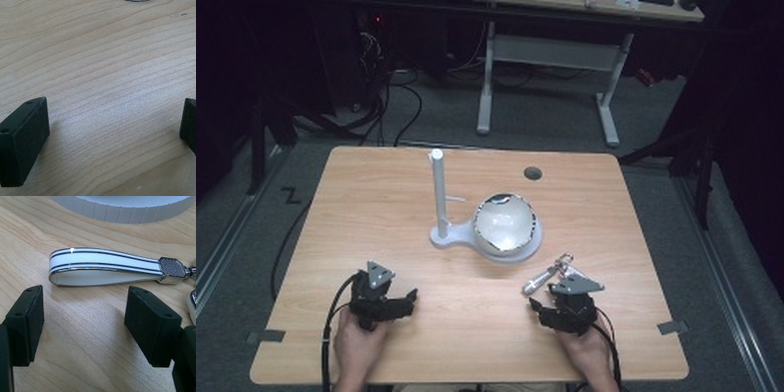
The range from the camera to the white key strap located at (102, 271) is 11 centimetres.
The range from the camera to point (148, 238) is 15 centimetres.
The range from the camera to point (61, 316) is 11 centimetres.
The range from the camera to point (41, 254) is 13 centimetres.
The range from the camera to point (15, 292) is 11 centimetres.
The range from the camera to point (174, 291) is 13 centimetres.
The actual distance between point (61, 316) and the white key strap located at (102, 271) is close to 4 centimetres.
